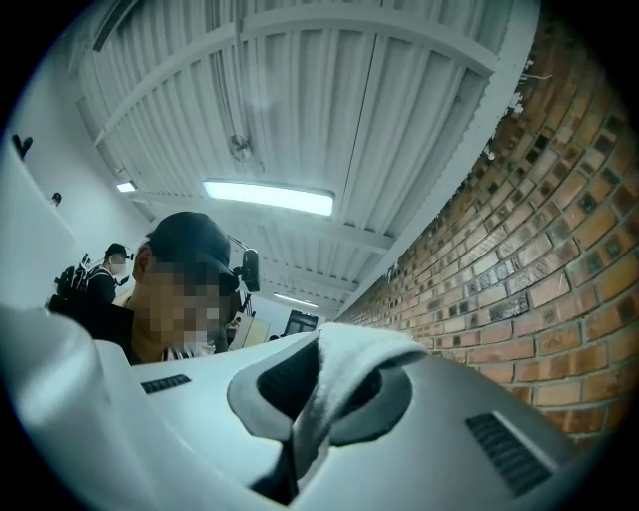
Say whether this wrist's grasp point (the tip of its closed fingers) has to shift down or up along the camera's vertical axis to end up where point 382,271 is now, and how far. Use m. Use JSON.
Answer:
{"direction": "down", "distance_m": 0.093}

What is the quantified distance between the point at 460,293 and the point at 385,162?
102.5 centimetres

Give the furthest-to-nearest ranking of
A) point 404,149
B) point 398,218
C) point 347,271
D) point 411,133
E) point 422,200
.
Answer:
point 347,271 > point 398,218 > point 422,200 > point 404,149 > point 411,133

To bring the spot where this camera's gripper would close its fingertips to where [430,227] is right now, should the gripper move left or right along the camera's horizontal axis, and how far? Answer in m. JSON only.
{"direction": "right", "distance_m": 0.661}

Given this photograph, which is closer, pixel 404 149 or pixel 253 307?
pixel 404 149

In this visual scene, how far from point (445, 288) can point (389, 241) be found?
1100 millimetres

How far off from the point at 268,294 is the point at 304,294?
3.573 ft

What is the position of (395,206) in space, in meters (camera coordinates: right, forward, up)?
(0.668, 1.300, 0.484)

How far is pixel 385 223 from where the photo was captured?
1.507 meters

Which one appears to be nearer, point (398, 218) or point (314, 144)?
point (314, 144)

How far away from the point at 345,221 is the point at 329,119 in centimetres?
99.4

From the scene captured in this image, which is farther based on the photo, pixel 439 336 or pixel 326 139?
pixel 326 139

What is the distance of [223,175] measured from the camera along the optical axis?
1416mm

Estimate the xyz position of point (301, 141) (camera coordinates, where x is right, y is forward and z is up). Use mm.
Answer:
(-182, 1014, 917)

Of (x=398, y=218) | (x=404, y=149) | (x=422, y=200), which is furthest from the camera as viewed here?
(x=398, y=218)

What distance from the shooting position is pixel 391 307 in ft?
3.556

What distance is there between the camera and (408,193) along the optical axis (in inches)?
45.48

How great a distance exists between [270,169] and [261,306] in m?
6.068

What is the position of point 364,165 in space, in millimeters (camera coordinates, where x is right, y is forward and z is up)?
(322, 1074, 735)

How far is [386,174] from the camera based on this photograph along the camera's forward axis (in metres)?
1.080

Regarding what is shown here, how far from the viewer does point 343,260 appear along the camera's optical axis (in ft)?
7.695

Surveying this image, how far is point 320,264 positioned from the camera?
104.76 inches

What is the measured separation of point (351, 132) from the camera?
884mm

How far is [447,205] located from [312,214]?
131.3 cm

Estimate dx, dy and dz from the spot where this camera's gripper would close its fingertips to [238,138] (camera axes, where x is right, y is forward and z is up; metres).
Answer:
(-0.515, 0.601, 0.781)

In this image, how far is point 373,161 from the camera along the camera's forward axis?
3.367 ft

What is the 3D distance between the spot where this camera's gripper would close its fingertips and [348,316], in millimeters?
2743
